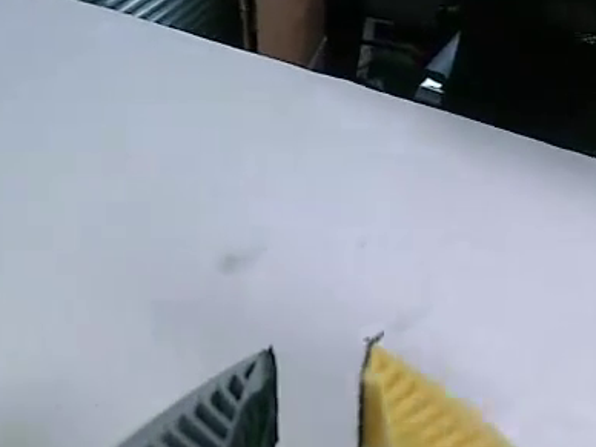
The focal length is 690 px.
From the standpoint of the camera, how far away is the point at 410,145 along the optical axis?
44.2cm

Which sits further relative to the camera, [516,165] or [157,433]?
[516,165]

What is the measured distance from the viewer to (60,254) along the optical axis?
0.33 metres

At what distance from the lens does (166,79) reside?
45.6 cm

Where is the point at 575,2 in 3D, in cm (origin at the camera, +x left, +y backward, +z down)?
(-21.3, -52.8, -17.0)

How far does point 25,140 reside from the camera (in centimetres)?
38.8

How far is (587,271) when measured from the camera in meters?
0.37

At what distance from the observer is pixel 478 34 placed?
612 millimetres

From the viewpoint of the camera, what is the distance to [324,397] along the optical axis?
28.8cm

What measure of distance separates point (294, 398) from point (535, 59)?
1.375 feet

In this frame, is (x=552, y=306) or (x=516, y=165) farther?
(x=516, y=165)

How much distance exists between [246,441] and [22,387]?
196 millimetres

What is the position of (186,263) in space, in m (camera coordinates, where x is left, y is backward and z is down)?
(0.053, -0.335, 0.019)

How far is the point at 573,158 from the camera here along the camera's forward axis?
45.6 centimetres

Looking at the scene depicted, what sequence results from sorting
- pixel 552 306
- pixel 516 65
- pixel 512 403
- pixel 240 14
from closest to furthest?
pixel 512 403 → pixel 552 306 → pixel 516 65 → pixel 240 14

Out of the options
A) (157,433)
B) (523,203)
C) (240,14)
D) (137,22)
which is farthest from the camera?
(240,14)

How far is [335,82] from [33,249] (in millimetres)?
245

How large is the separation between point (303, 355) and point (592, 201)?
227 millimetres

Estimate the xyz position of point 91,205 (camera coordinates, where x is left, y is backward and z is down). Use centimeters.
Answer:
(10.5, -35.6, -0.9)

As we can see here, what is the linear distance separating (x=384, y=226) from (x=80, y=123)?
0.608 ft

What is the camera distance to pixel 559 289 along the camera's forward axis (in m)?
0.36
